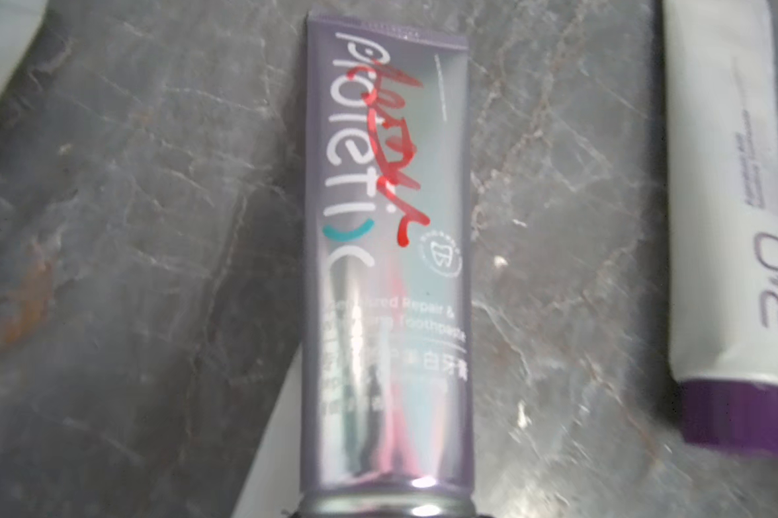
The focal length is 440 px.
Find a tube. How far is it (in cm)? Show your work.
Position in the image: (387, 394)
Endpoints: (304, 339), (469, 343)
Span in pixels = √((469 − 304)² + (343 − 339)²) = 165 px
Actual span ≈ 3.6 cm
Depth = focal length × actual span ÷ span in pixels = 440 × 3.6 ÷ 165 = 9.6 cm
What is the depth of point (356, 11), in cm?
14.3
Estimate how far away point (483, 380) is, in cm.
13.9
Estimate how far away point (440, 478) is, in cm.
8.6
